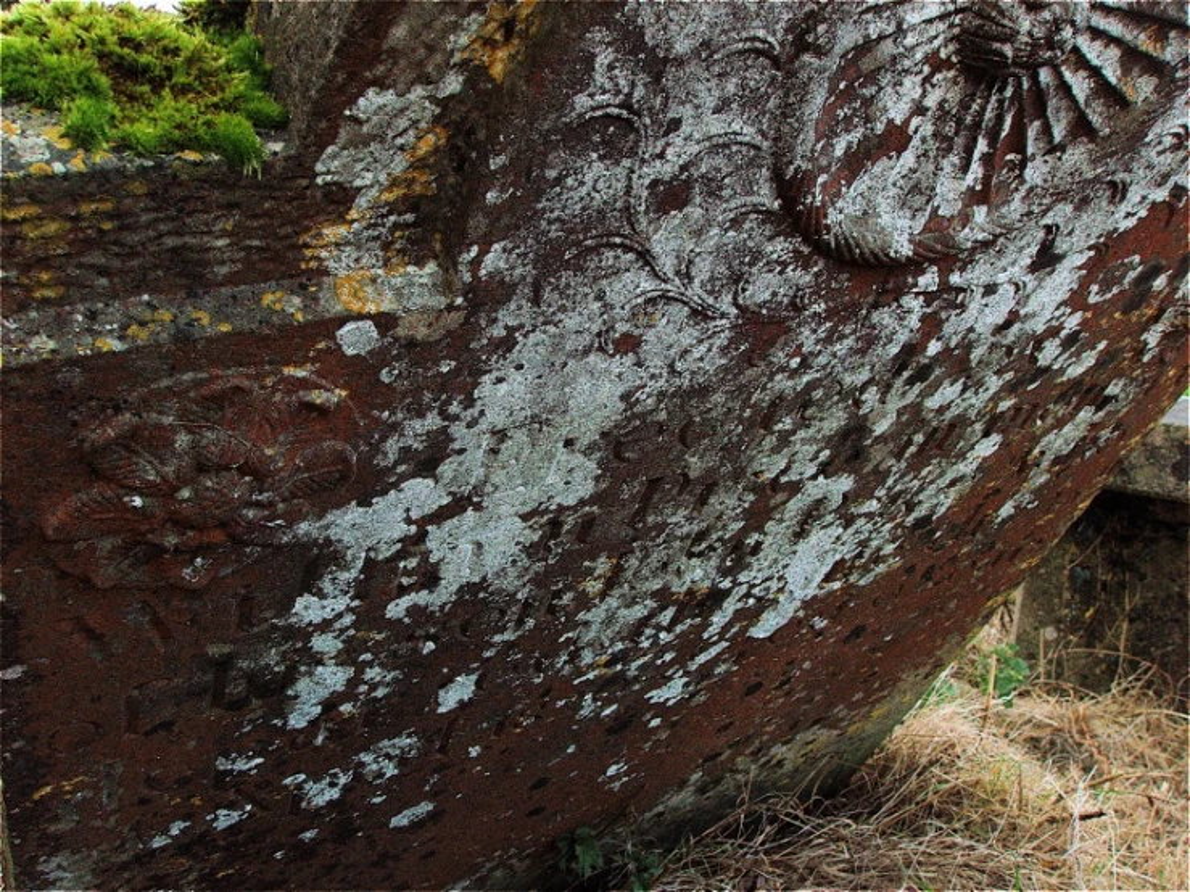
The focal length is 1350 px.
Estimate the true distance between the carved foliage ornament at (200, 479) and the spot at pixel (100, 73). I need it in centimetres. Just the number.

19.5

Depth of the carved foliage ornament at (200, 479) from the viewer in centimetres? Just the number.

65.8

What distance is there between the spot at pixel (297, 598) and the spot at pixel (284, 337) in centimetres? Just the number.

15.7

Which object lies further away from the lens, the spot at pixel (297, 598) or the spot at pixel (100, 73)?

spot at pixel (297, 598)

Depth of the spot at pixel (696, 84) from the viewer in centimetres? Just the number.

67.5

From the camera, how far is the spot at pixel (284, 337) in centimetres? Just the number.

64.7

